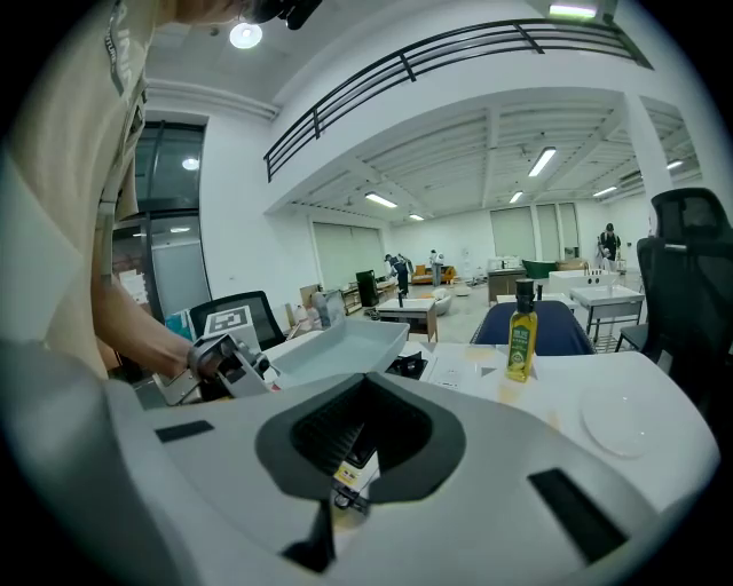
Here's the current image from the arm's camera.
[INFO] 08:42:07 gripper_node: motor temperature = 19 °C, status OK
So how far is the point at (349, 211) from the point at pixel (333, 349)? Answer: 15.5 ft
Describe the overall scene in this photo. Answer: A wide fisheye view shows a large white room with a railed upper level and several people working at tables in the background. In front is a white table with a bottle of yellow-green liquid, a clear or white round plate and a pale tray. A person in a beige top stands on the left, with part of a grey device filling the bottom of the view.
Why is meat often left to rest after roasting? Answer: Resting helps the meat hold on to its juices when it is cut.
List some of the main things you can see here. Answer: Bottle, plate, tray, tables, office chairs, people, railing, ceiling lights
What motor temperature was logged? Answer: The logged motor temperature was 19 °C.
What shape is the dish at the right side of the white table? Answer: It is round and flat.
Please tell me the depth of the point at (226, 188) as seen from the camera. Answer: 7.4 ft
is the point at pixel (333, 349) behind the point at (472, 253) depth-wise
Reply YES or NO. Answer: NO
